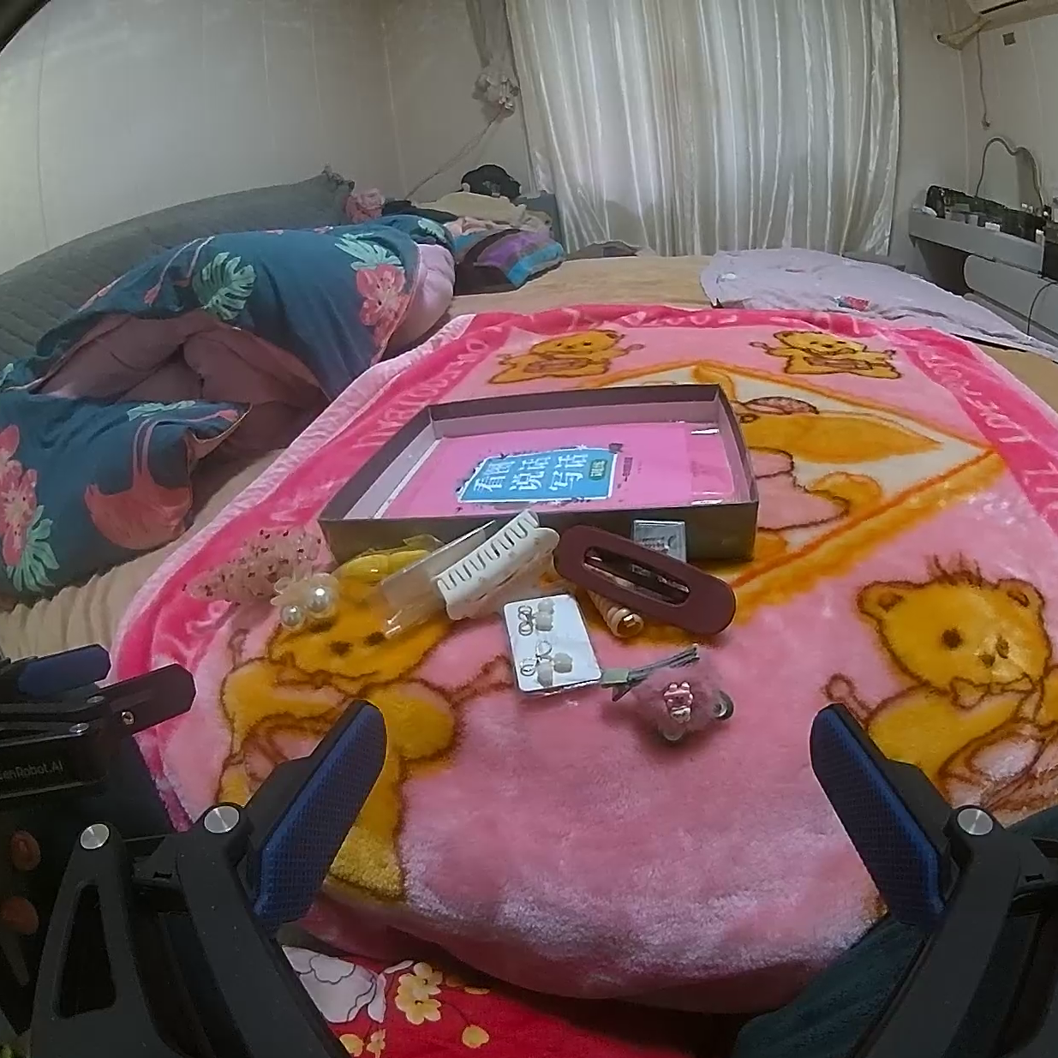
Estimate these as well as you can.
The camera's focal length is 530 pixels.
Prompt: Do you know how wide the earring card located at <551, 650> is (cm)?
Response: 4.1 centimetres

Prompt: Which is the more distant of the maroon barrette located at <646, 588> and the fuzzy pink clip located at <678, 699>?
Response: the maroon barrette

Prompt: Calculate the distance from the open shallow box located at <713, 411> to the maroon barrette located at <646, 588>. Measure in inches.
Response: 10.9 inches

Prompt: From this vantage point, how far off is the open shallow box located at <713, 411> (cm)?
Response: 48.9 centimetres

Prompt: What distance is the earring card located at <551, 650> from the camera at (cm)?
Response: 26.0 centimetres

